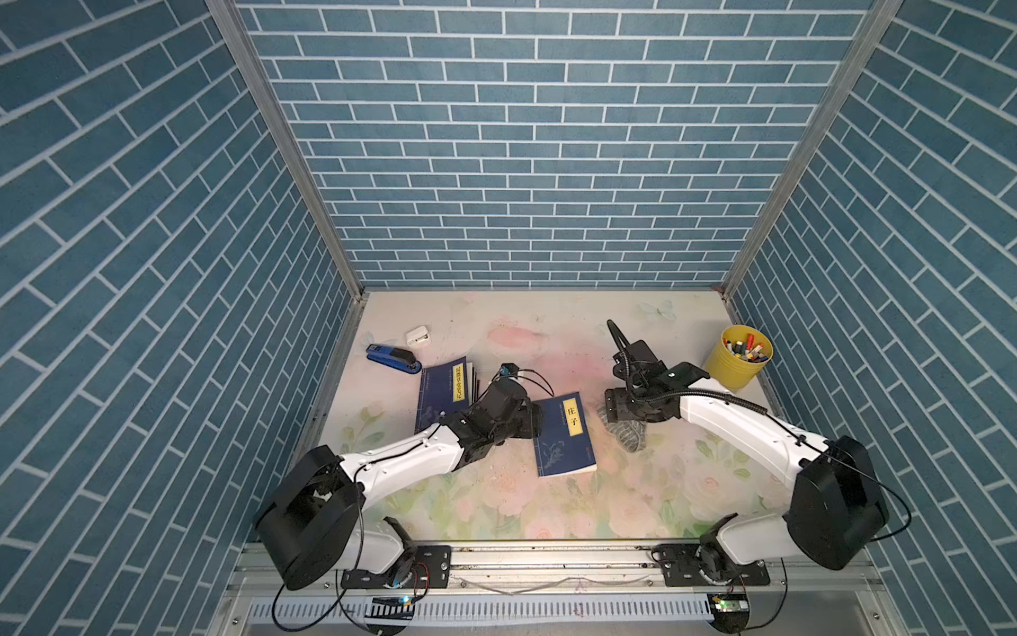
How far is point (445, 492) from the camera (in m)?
0.844
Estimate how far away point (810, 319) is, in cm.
91.8
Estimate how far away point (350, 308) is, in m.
1.244
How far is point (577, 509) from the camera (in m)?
0.826
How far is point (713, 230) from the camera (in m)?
1.114
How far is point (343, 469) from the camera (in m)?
0.459
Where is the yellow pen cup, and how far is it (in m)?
(724, 368), 0.916 m
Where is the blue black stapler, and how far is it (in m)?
(403, 359), 1.020 m
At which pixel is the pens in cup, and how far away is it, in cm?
(747, 351), 95.9 cm
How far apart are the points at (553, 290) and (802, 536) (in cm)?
92.0
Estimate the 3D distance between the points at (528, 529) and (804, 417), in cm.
70.9
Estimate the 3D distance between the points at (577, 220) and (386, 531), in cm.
85.3
